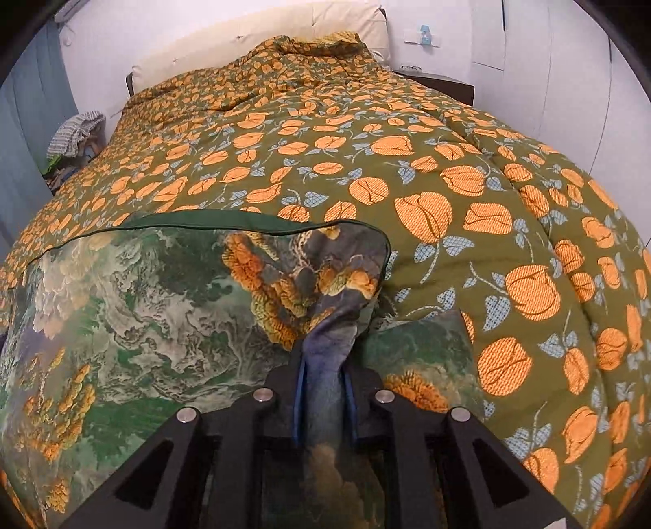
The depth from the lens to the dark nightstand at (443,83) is nine hundred sixteen millimetres.
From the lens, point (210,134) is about three hundred sixty-eight millimetres away.
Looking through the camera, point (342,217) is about one hundred seventy-six millimetres away.
